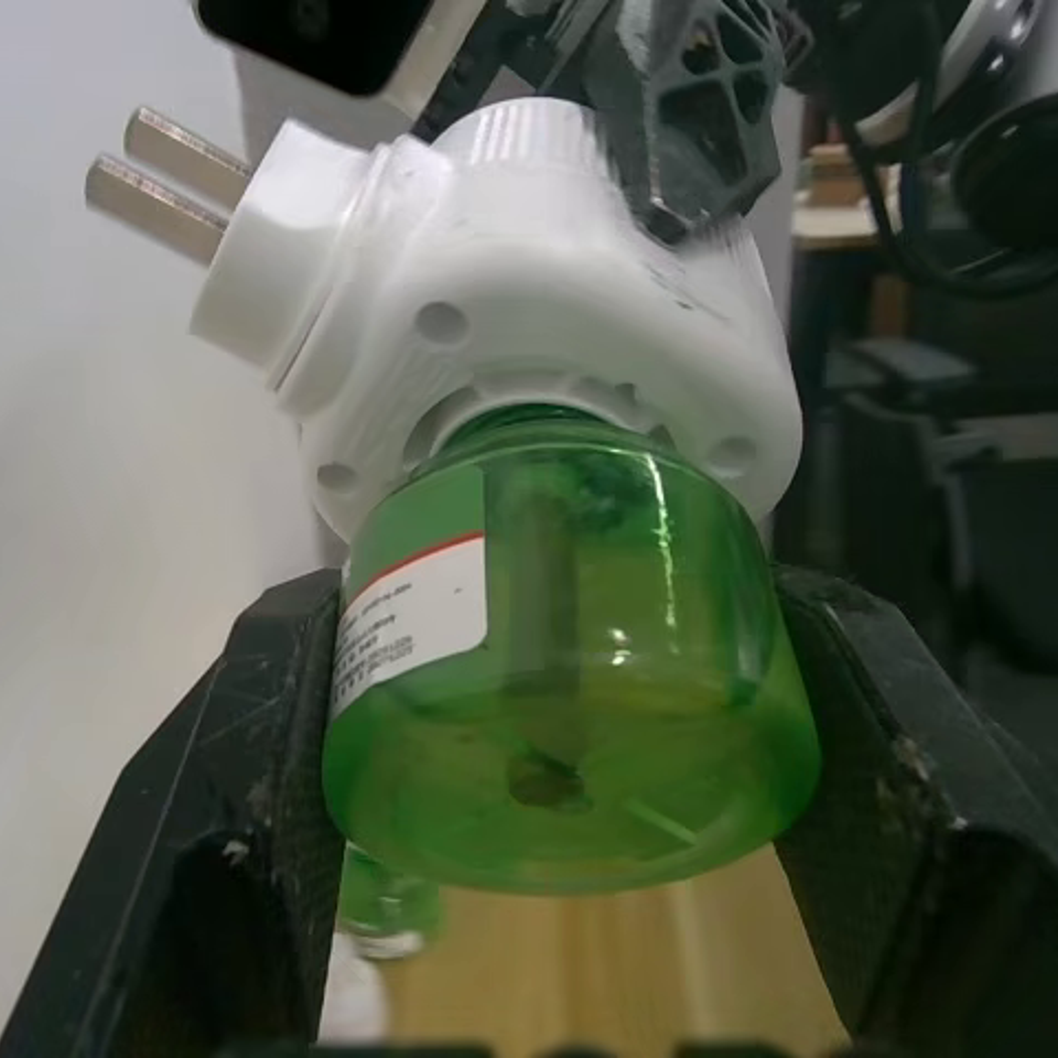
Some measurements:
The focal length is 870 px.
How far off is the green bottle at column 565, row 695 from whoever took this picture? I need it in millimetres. Approximately 62 millimetres.
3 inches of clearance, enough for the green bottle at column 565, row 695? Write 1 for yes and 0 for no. 1
